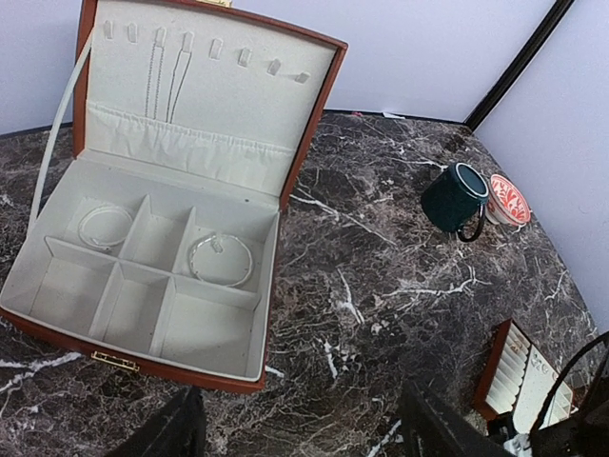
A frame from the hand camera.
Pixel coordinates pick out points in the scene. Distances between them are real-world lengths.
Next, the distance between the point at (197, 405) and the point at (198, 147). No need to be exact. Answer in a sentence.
The distance is about 0.26 meters.

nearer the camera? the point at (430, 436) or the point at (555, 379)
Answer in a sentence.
The point at (430, 436) sits closer.

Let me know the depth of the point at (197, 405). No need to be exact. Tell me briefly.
Approximately 0.08 meters.

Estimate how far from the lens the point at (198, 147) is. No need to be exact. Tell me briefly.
0.29 meters or so.

